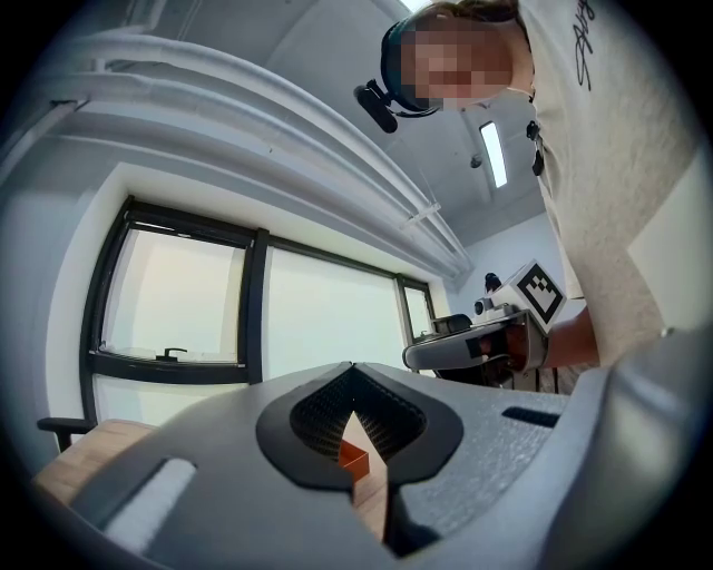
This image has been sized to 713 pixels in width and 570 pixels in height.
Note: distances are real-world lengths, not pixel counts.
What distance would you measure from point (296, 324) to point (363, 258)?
922 millimetres

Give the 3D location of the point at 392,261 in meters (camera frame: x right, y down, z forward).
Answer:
(0.404, -0.238, 1.795)

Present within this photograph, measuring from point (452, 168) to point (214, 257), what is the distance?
3.46m

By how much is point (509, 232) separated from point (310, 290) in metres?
4.08

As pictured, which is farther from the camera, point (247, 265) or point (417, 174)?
point (417, 174)

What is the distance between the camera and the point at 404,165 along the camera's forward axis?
2272mm

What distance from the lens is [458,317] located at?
1153mm

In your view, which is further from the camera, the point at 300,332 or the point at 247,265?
the point at 300,332

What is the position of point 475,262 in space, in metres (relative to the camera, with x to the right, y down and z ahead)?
(2.629, -0.456, 3.227)

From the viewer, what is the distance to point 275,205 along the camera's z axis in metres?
0.89

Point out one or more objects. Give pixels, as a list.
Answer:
- orange box (352, 454)

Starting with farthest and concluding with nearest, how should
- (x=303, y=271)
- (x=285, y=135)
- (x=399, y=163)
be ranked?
(x=399, y=163), (x=303, y=271), (x=285, y=135)

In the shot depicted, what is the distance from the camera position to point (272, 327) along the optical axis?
1.00 meters

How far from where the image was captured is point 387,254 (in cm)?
163.6

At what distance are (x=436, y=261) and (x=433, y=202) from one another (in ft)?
4.67

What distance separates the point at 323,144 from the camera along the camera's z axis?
2.637ft

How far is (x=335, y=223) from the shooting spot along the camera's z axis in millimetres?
1226

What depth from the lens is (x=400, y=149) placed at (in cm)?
200.8
